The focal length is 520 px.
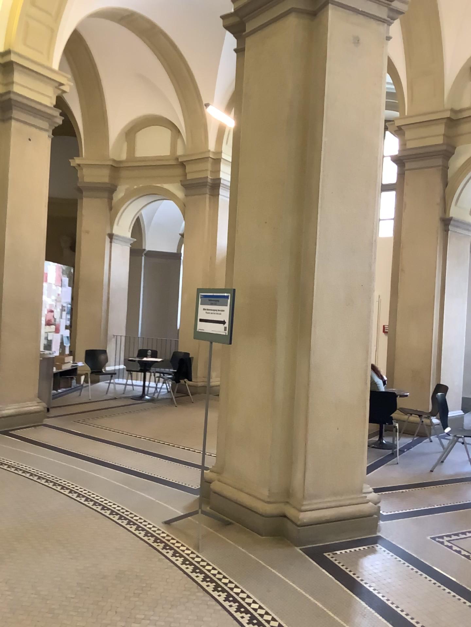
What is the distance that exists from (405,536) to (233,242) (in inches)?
104

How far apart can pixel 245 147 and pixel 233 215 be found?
1.89ft

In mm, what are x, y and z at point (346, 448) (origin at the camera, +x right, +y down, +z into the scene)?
(847, 1059, 4043)

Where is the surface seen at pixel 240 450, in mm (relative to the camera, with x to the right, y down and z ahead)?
(31, 1122, 4211)

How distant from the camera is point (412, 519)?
4.23 meters

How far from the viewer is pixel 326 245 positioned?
3.88m

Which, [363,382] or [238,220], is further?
[238,220]

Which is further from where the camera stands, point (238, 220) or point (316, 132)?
point (238, 220)

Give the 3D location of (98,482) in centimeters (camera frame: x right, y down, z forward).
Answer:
(-125, 154, 470)

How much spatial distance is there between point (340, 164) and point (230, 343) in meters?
1.62

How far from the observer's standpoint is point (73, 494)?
4375 millimetres

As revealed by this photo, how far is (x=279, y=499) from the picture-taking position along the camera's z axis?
3961mm

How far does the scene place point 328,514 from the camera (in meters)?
3.88

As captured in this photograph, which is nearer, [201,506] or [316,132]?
[316,132]

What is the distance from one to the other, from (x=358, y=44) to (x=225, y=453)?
11.0 feet

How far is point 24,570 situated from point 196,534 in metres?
1.16

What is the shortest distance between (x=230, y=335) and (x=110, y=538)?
1685 millimetres

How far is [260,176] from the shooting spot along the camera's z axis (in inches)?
165

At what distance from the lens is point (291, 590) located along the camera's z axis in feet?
10.1

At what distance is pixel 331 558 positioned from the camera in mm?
3512

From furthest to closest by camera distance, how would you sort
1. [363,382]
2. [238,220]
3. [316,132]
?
1. [238,220]
2. [363,382]
3. [316,132]

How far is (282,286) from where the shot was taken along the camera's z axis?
12.9 ft

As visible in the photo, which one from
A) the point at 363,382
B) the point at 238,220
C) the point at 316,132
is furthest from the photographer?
the point at 238,220
